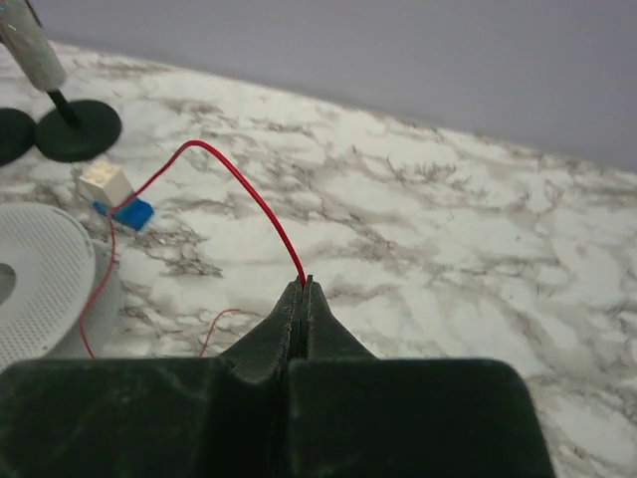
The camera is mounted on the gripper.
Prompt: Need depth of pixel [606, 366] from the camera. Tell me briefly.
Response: Seen from the camera, pixel [606, 366] lies at a depth of 0.411 meters.

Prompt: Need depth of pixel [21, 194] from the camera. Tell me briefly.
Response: Seen from the camera, pixel [21, 194] lies at a depth of 0.501 meters.

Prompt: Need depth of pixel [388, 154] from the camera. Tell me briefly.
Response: Seen from the camera, pixel [388, 154] lies at a depth of 0.559 meters.

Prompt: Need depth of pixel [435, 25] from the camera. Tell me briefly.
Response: Seen from the camera, pixel [435, 25] lies at a depth of 0.481 meters.

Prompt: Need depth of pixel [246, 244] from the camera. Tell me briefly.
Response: Seen from the camera, pixel [246, 244] lies at a depth of 0.474 meters.

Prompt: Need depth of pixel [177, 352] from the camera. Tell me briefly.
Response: Seen from the camera, pixel [177, 352] lies at a depth of 0.405 meters.

